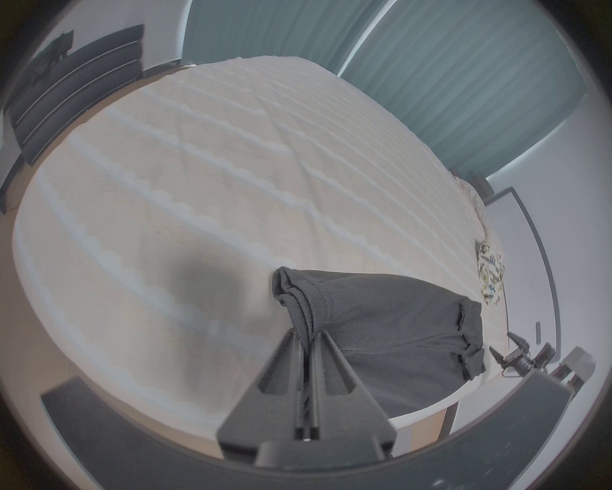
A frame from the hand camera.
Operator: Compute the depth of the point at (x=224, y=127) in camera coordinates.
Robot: 19.1 cm
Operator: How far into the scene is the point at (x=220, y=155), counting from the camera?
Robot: 17.2 cm
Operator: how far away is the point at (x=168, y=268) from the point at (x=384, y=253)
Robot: 25.9 cm
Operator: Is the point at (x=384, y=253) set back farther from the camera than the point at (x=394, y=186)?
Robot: no
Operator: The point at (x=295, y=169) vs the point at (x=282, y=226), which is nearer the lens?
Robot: the point at (x=282, y=226)
